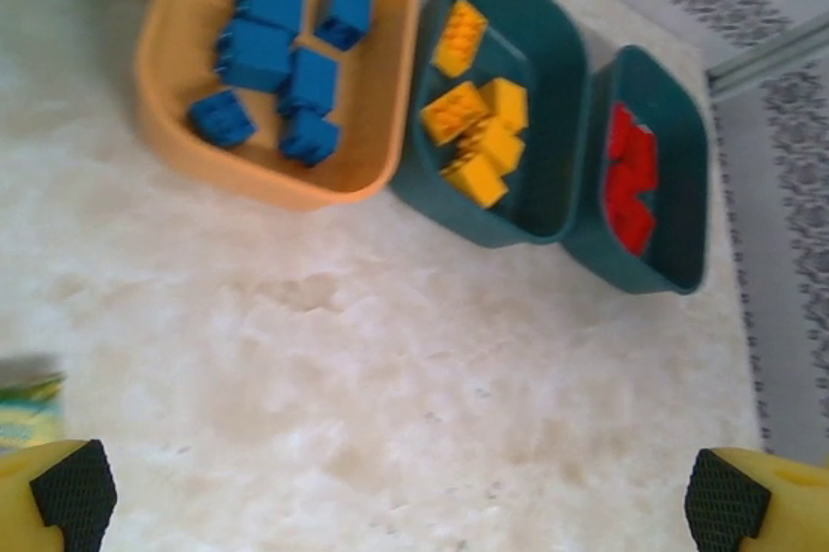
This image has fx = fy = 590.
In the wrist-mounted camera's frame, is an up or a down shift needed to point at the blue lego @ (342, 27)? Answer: up
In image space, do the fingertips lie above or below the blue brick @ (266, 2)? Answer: below
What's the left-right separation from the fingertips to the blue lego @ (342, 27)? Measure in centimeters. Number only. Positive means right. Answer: -4.3
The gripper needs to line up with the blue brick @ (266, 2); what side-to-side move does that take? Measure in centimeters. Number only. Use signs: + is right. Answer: -9.0
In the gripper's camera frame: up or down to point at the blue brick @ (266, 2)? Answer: up
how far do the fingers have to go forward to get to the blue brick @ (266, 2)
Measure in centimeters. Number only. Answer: 35.8
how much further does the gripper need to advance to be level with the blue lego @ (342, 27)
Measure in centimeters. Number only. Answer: 39.9
